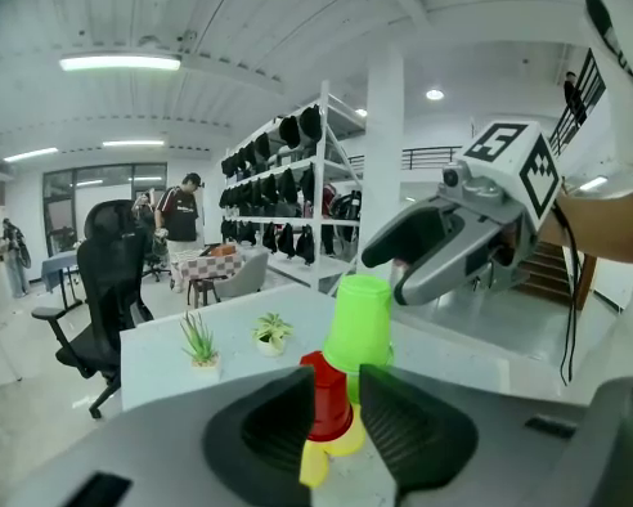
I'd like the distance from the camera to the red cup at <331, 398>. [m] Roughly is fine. 0.14 m
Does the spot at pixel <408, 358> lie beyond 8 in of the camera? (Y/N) Y
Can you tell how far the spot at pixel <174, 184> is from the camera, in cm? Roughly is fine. 430 cm
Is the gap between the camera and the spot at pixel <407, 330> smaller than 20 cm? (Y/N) N
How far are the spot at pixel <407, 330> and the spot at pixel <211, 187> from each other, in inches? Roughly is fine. 223 in
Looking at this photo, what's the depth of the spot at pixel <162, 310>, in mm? 1975 mm
